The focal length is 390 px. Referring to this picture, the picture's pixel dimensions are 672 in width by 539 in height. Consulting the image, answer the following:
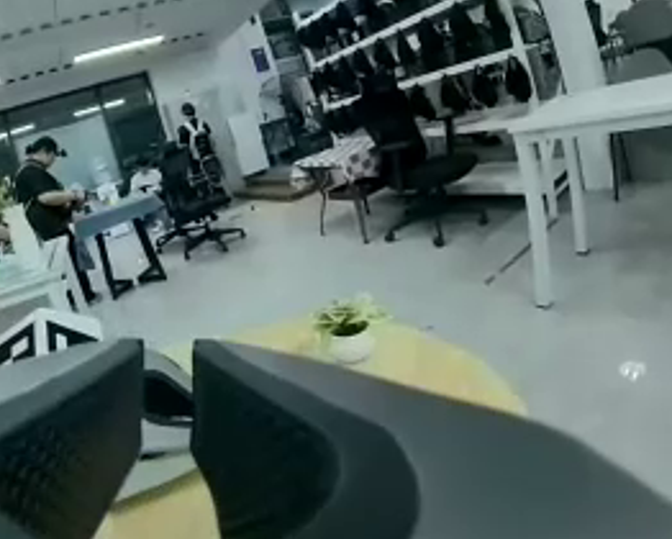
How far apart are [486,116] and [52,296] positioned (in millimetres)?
2790

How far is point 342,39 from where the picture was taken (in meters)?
3.129

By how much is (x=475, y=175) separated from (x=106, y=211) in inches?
113.73

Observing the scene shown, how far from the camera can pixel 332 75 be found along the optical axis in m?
3.360

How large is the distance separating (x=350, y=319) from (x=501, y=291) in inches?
67.76

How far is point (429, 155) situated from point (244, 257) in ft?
5.651

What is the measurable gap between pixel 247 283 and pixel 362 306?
2407 mm

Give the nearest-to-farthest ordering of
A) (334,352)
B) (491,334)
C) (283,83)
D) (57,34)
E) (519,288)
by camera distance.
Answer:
(334,352) < (491,334) < (519,288) < (57,34) < (283,83)

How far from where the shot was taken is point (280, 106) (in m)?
4.752

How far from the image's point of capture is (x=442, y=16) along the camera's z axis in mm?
2464

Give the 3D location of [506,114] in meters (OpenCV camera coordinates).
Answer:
(1.183, -0.936, 2.561)

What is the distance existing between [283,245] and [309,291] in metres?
0.990

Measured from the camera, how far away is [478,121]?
2683mm

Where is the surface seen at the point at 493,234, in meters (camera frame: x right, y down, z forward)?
(1.005, -0.184, 2.628)

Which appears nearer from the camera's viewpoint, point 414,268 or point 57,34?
point 414,268

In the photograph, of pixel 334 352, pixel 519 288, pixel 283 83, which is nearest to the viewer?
pixel 334 352

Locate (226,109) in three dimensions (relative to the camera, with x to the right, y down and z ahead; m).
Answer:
(-1.264, -1.967, 4.434)

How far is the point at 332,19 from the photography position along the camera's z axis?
2.991 m

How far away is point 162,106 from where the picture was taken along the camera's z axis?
404.4cm

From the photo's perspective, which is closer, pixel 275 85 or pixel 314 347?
pixel 314 347

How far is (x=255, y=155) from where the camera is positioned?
4.757m

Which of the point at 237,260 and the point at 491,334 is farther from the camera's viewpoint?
the point at 237,260

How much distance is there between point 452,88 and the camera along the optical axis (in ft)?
8.604
